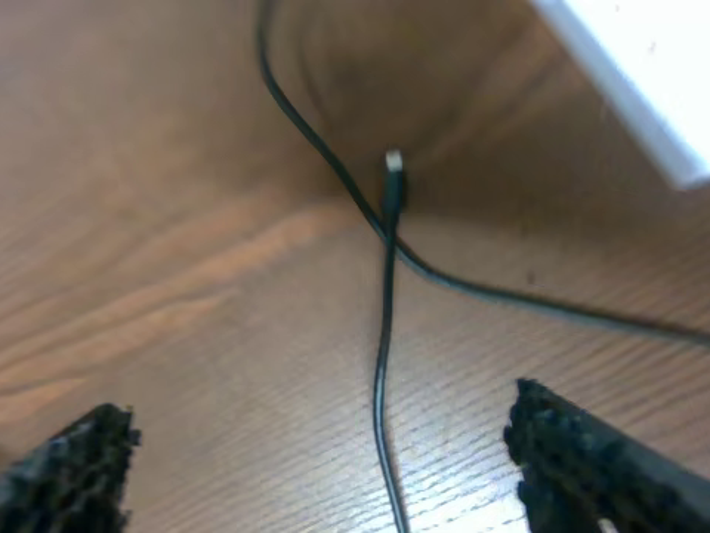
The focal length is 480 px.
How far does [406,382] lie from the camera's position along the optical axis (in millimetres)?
240

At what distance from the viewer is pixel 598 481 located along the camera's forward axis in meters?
0.08

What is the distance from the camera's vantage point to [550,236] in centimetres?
23.7

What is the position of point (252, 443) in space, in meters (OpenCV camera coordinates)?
(-0.054, 0.093, 0.248)

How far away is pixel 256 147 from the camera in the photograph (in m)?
0.26

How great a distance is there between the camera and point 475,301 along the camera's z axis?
23.9cm

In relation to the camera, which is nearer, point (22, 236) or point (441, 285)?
point (441, 285)

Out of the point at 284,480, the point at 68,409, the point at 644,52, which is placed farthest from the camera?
the point at 68,409

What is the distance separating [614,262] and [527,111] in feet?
0.27

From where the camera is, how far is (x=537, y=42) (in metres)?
0.24

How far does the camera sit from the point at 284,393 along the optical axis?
24.8 centimetres

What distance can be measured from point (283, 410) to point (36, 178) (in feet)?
0.69

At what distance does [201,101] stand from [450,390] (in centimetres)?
20.7

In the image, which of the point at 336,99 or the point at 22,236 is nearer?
the point at 336,99

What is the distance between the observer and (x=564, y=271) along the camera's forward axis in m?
0.23

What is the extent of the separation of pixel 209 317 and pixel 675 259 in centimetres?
22.6

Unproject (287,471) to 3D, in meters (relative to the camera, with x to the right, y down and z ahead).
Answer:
(-0.035, 0.105, 0.244)

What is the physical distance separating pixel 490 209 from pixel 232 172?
13.7 cm

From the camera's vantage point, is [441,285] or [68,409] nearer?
[441,285]

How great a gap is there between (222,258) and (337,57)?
12.6 cm

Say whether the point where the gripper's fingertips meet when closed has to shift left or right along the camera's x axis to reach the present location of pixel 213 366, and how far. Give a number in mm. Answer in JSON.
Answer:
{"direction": "left", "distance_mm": 66}

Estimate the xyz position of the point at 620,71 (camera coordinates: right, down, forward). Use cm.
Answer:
(11.3, -8.3, 21.7)

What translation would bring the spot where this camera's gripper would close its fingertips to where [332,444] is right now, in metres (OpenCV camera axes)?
(-0.001, 0.056, 0.148)

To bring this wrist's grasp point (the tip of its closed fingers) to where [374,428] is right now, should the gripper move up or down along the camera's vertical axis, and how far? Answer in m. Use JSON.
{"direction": "down", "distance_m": 0.046}

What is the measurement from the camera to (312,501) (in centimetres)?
24.1

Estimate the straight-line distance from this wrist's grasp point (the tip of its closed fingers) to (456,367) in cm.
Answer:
15.5

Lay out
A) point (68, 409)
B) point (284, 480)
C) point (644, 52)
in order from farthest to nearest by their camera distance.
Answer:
1. point (68, 409)
2. point (284, 480)
3. point (644, 52)
